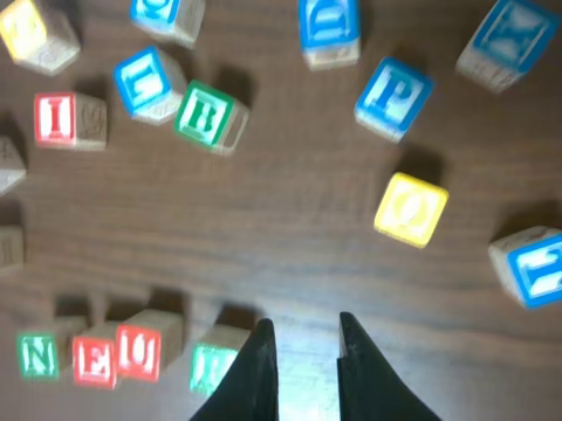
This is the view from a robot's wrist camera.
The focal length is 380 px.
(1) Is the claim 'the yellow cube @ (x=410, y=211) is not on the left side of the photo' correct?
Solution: yes
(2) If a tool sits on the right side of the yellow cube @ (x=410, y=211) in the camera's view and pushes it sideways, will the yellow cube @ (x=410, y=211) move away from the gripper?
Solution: no
